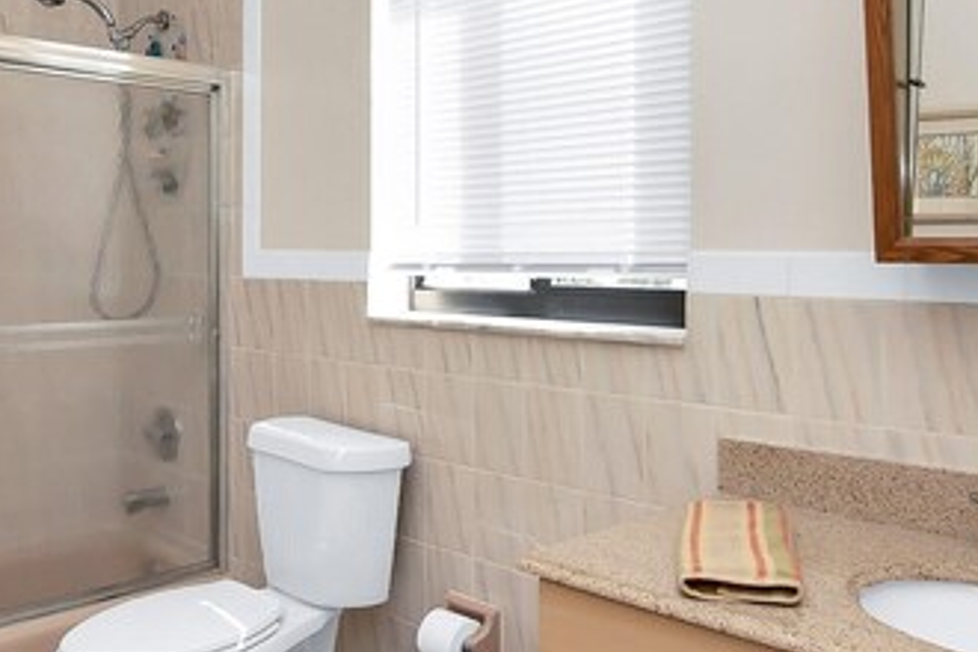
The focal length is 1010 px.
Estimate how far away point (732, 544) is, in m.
1.311
